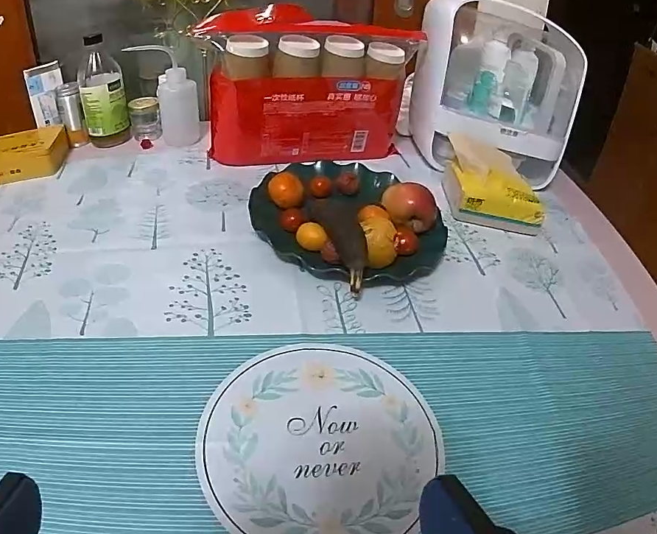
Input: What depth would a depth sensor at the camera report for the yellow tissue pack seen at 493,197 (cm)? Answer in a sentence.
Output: The yellow tissue pack seen at 493,197 sits 59.5 centimetres from the camera.
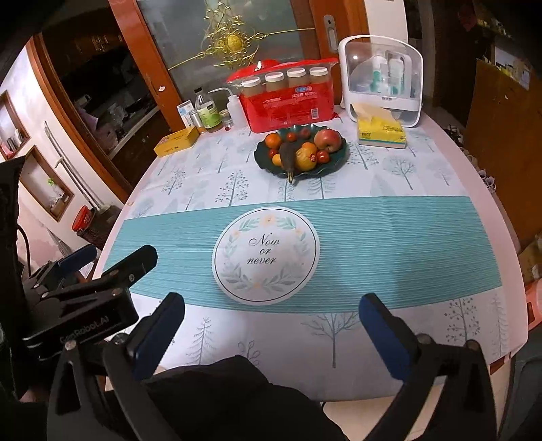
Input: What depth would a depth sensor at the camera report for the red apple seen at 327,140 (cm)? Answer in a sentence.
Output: The red apple seen at 327,140 sits 44.7 centimetres from the camera.
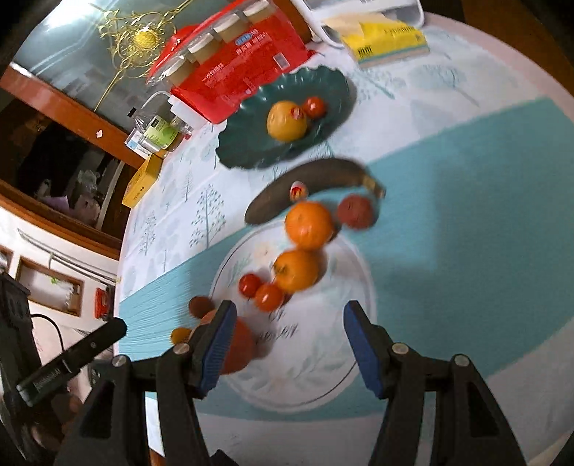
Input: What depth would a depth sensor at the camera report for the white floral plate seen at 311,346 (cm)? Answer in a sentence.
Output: The white floral plate seen at 311,346 sits 18.0 centimetres from the camera.
